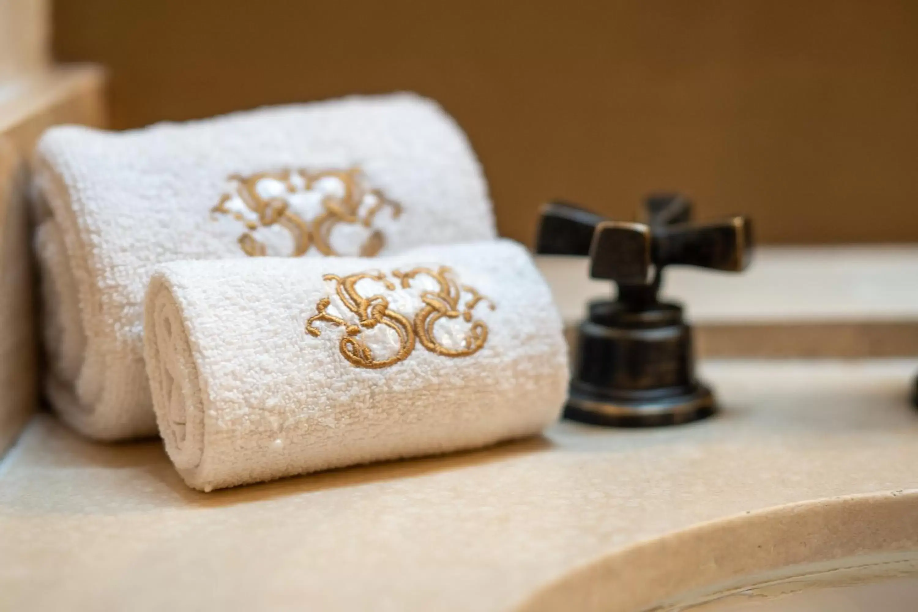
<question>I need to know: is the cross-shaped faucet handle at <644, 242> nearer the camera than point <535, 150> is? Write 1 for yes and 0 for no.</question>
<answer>1</answer>
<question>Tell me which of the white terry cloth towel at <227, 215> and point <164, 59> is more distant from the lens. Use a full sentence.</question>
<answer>Of the white terry cloth towel at <227, 215> and point <164, 59>, the one sitting further away is point <164, 59>.</answer>
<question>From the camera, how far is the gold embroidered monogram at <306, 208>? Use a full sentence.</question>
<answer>The distance between the lens and the gold embroidered monogram at <306, 208> is 19.7 in.</answer>
